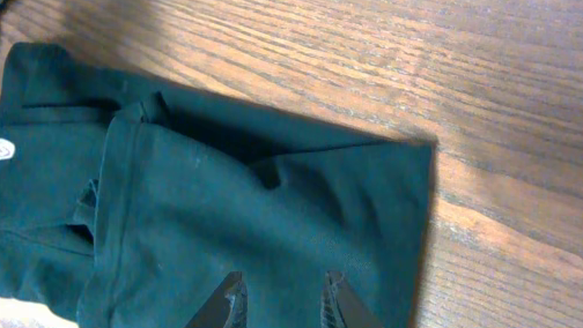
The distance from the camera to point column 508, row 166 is 0.23 m.
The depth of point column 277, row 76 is 0.28 m.
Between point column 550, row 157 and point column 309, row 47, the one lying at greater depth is point column 309, row 47.
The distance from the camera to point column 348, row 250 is 0.23 m.
